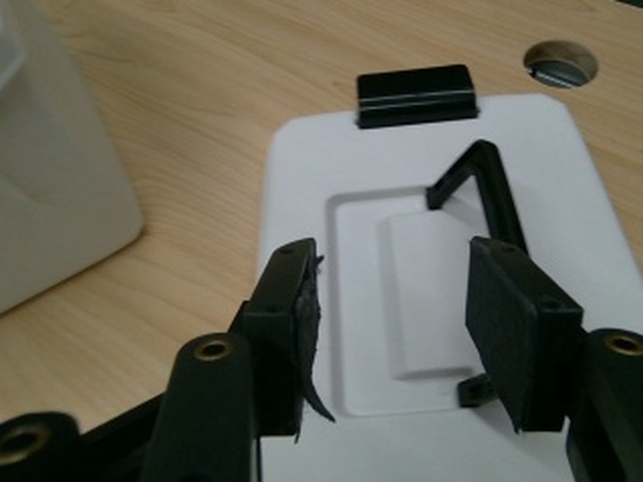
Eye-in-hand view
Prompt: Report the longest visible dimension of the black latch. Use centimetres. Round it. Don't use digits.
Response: six centimetres

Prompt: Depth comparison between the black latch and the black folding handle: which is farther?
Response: the black latch

